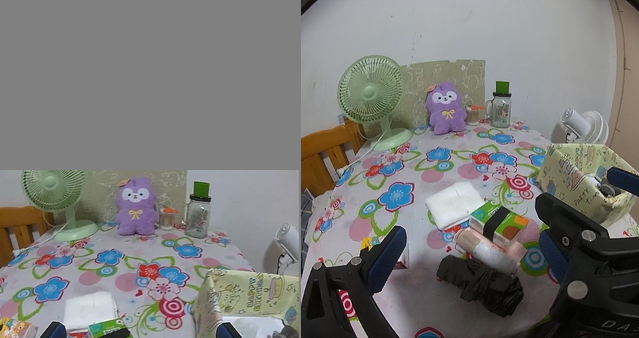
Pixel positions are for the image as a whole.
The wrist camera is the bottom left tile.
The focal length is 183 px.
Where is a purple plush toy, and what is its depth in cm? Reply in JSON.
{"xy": [136, 207], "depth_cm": 56.9}
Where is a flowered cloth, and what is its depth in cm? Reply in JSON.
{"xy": [112, 262], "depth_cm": 45.5}
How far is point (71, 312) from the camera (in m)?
0.28
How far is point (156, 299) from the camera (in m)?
0.34
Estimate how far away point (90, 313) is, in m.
0.28
